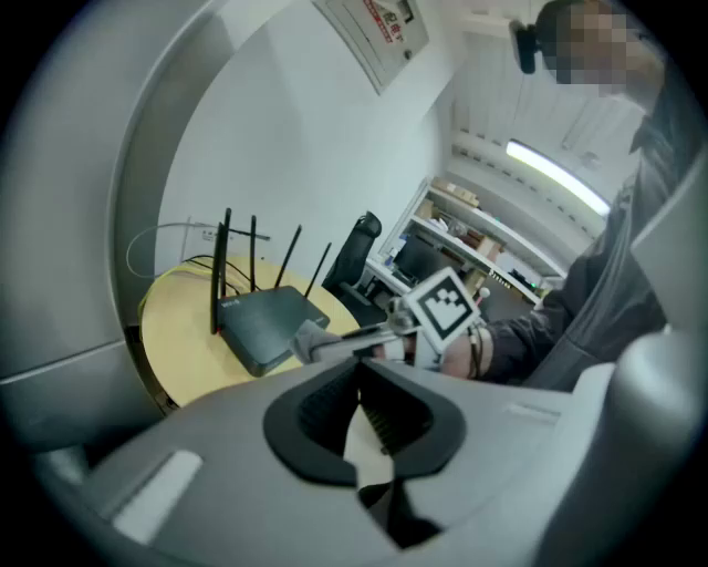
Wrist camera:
Q: Next: the point at <362, 240> or the point at <293, 225>, which is closer to the camera?
A: point at <293, 225>
Q: What's the distance from my viewpoint to the point at <259, 321> in m? Round it.
A: 0.3
Q: What is the distance between the camera and the point at <456, 219> in m? Round it.
A: 2.1
